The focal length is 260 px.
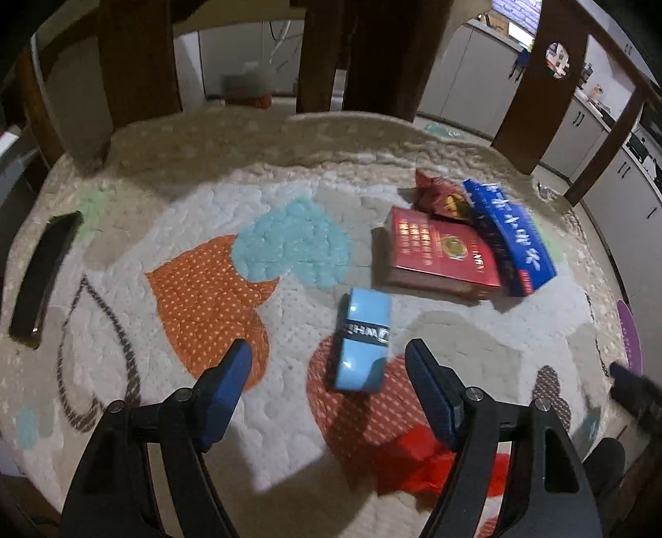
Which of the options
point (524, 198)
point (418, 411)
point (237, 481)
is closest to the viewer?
point (237, 481)

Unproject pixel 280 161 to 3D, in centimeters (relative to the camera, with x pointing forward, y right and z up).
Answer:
(23.2, -4.8, 11.3)

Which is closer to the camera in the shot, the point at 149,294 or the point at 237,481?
the point at 237,481

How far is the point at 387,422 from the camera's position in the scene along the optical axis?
0.130m

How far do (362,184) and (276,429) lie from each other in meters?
0.219

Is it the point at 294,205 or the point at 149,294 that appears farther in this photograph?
the point at 294,205

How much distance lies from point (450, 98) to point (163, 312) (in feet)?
5.547

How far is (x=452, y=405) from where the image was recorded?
0.067 metres

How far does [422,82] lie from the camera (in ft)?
0.600

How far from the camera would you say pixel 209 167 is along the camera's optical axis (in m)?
0.225

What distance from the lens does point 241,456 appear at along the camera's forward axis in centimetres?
11.3

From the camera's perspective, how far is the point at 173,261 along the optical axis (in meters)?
0.171

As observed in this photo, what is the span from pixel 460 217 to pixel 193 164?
262 millimetres

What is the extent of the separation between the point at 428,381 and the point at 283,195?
191 mm

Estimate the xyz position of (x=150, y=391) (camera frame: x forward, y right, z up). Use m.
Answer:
(0.122, -0.116, -0.075)

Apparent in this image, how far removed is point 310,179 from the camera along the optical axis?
0.759 feet

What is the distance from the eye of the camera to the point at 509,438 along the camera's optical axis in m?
0.055

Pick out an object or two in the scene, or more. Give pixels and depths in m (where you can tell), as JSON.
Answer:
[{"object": "black phone", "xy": [43, 277]}, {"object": "quilted tablecloth", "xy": [289, 174], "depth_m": 0.232}, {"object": "crumpled red wrapper", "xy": [418, 459], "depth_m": 0.103}, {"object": "black band", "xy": [363, 339]}, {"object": "blue book", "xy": [513, 236], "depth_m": 0.164}, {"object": "red snack bag", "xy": [440, 196], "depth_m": 0.187}]
